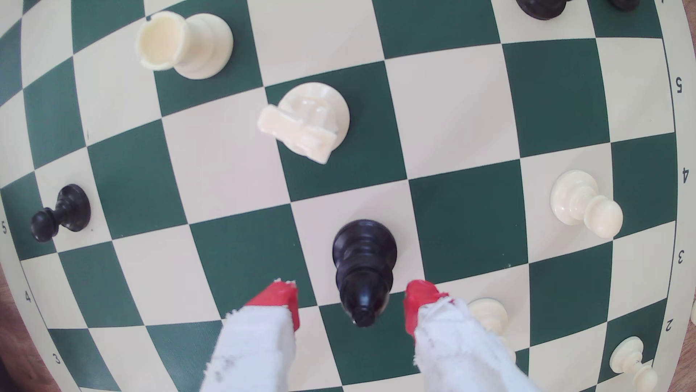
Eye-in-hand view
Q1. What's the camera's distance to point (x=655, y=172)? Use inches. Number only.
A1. 5.4

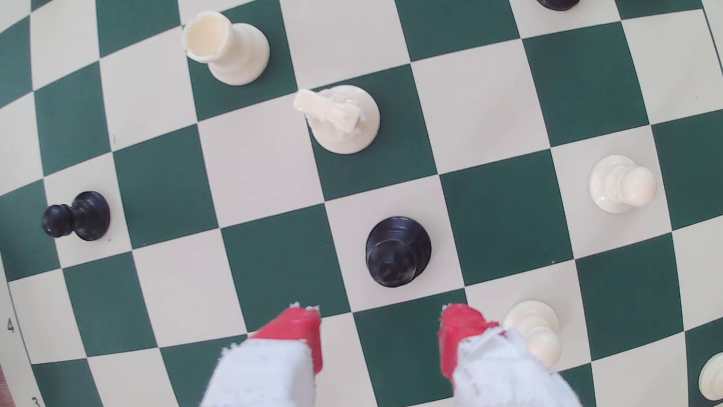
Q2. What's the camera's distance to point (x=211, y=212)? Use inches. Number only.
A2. 7.8

